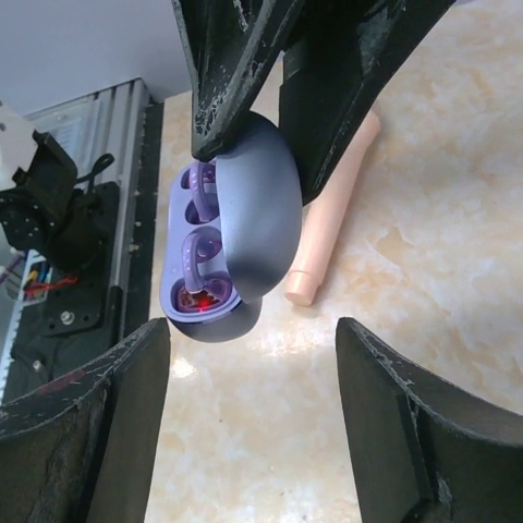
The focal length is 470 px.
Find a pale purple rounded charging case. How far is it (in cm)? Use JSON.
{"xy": [235, 195], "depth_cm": 11.6}
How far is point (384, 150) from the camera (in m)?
0.49
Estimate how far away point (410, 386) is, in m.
0.09
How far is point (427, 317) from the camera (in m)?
0.38
